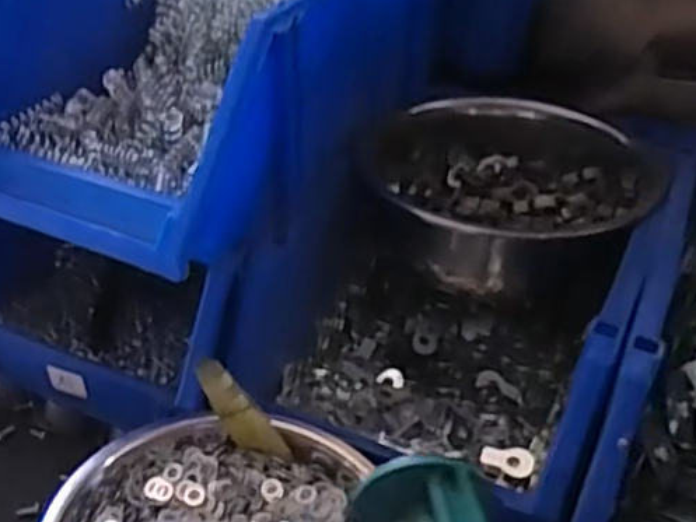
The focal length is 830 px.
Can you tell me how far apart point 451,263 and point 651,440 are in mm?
171

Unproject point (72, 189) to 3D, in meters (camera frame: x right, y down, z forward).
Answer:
(-0.165, -0.043, 0.477)

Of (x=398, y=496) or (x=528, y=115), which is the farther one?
(x=528, y=115)

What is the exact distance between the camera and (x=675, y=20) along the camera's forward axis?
62.1cm

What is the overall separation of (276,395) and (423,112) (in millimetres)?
246

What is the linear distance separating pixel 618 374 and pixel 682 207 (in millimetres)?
172

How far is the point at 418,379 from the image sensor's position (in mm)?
594

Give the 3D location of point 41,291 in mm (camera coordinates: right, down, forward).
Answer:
(-231, 23, 595)

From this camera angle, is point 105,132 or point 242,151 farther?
point 105,132

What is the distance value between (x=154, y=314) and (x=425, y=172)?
229 millimetres

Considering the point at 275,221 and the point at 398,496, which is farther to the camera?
the point at 275,221

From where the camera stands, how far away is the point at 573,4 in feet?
2.27

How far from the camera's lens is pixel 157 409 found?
0.49 meters

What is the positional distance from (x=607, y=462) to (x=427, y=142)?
32.0 cm

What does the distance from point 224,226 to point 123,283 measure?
160 mm

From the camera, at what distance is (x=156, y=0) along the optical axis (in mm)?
602

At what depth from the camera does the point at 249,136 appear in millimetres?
456

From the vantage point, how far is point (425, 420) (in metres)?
0.54

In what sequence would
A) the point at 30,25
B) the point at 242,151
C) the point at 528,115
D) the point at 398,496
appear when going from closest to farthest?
the point at 398,496, the point at 242,151, the point at 30,25, the point at 528,115

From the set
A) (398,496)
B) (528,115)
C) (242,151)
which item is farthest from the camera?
(528,115)

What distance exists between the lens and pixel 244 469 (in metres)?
0.47

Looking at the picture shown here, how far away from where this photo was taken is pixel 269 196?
48.7 cm

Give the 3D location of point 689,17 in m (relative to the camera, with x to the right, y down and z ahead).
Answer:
(0.232, -0.169, 0.619)
